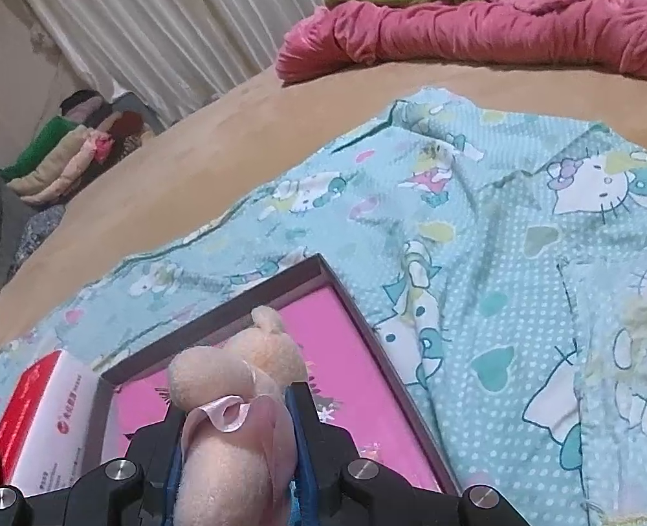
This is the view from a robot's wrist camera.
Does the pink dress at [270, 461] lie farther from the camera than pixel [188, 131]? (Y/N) N
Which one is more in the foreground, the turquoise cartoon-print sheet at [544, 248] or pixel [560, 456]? That would be pixel [560, 456].
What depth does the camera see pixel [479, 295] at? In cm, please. 25.0cm from the camera.
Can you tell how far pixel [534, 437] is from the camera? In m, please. 0.161m, roughly.
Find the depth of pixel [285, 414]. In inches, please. About 3.8in from the camera.
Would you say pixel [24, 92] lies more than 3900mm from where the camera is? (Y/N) N
